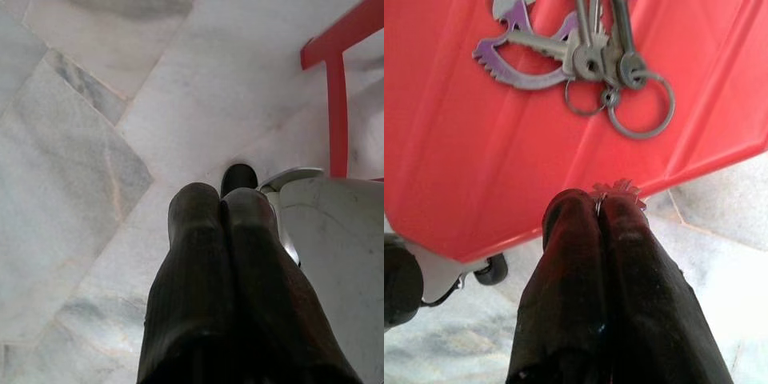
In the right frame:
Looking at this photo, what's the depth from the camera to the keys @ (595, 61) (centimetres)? It's roughly 17.0 centimetres from the lens.
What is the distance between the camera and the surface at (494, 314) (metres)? It's about 0.702 metres away.
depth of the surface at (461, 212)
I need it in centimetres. I'd say 20.6 centimetres.
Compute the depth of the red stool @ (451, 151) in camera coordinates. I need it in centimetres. Maybe 20.1 centimetres.
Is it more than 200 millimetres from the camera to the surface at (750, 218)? Yep
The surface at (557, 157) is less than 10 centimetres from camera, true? Nope
